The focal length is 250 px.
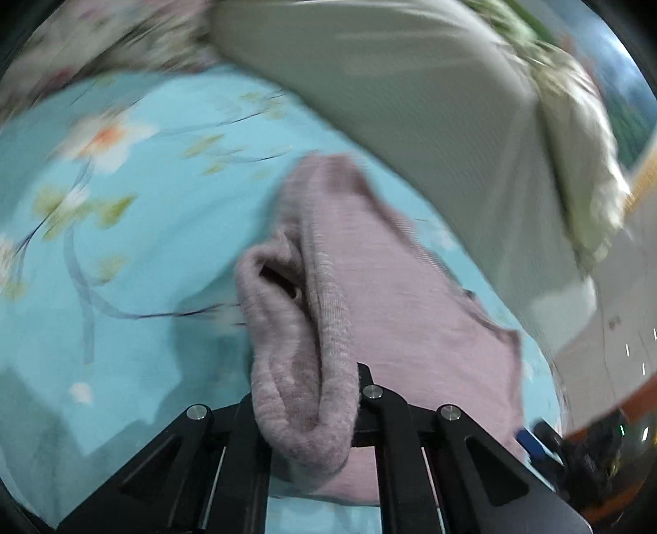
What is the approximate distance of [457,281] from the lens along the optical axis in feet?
1.25

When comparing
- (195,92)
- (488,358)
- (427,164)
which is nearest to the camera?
(195,92)

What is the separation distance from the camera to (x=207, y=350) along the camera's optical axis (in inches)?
5.30

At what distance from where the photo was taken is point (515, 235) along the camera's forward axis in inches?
16.93

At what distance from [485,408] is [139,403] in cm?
36.5

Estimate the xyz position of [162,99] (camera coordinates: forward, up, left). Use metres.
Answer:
(0.211, 0.222, 0.200)

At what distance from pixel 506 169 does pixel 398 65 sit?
0.896 feet

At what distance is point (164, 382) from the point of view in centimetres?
10.8

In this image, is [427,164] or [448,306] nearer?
[448,306]

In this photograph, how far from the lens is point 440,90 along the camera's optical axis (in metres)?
0.31

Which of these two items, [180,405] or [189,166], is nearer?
[180,405]

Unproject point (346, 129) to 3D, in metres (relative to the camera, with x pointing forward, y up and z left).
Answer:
(0.397, 0.263, -0.042)

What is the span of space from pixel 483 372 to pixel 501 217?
31.7 centimetres

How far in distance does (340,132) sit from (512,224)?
15.66 inches

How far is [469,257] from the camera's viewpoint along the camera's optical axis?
18.85 inches

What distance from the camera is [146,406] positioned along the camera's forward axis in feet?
0.31

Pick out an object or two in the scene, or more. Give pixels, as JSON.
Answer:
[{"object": "sweater", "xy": [299, 370]}]

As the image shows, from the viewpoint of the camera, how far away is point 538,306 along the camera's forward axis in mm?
529
